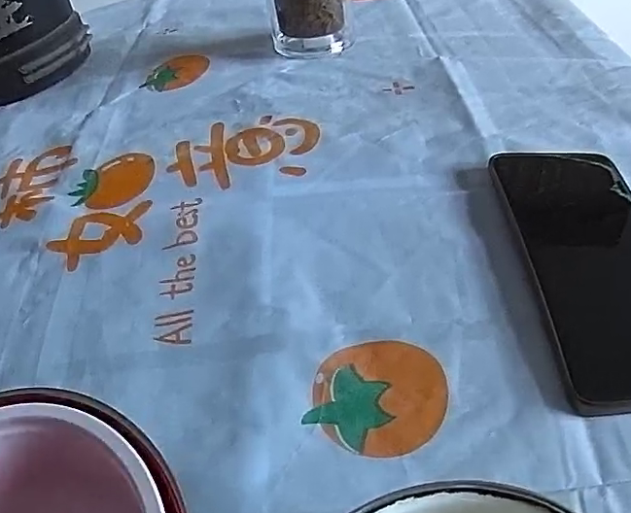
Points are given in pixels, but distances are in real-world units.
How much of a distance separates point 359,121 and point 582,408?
0.743 ft

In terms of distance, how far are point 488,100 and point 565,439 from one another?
0.249m

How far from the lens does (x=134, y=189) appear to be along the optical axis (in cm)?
34.7

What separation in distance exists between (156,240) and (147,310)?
0.049 metres

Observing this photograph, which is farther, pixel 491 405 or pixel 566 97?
pixel 566 97

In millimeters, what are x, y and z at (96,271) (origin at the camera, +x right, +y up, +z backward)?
(-113, -4, -299)

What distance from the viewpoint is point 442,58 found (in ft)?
1.409

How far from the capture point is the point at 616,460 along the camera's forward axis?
19.4 cm

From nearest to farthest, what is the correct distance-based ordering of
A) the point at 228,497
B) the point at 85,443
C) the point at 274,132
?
the point at 85,443, the point at 228,497, the point at 274,132

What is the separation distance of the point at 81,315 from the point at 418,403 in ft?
0.547

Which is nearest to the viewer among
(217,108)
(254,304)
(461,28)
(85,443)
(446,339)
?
(85,443)

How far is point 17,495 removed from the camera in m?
0.167

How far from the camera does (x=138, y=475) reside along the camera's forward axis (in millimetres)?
140

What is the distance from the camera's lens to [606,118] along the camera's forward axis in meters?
0.362

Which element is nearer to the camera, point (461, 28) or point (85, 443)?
point (85, 443)

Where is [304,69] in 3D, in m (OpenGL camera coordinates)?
(-0.007, 0.143, -0.437)

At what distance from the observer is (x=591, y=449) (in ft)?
0.651

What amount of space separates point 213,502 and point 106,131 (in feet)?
0.987

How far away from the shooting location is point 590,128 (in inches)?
13.88

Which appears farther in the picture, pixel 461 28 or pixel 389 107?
pixel 461 28

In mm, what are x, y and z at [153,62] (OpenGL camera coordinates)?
(-136, 176, -493)

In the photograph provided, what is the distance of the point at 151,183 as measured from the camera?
13.77 inches

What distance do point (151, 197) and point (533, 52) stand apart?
12.24 inches
